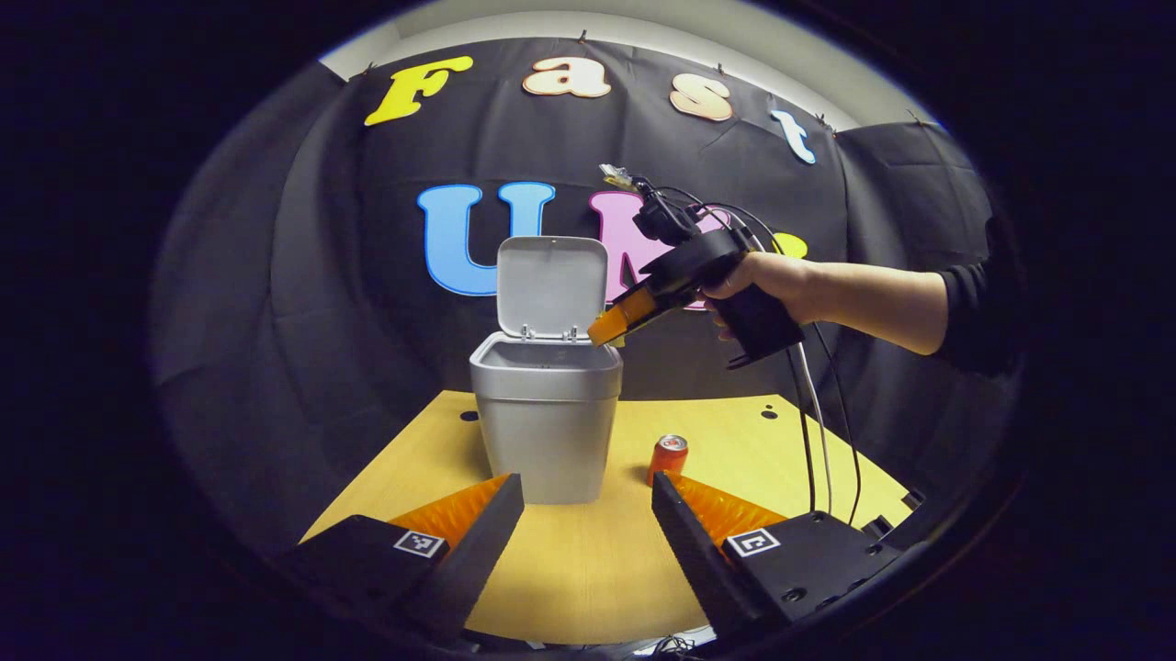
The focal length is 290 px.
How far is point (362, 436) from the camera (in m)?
0.693
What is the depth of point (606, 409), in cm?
37.0
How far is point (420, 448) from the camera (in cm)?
52.2
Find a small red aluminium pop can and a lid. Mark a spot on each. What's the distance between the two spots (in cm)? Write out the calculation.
Small red aluminium pop can: at (672, 451), depth: about 44.3 cm
Lid: at (553, 267), depth: about 47.9 cm
Gap in the image plane: about 40.3 cm
Depth gap = 47.9 - 44.3 = 3.6 cm
Straight-line distance = sqrt(gap in the image plane^2 + depth gap^2) = sqrt(40.3^2 + 3.6^2) = 40.5 cm
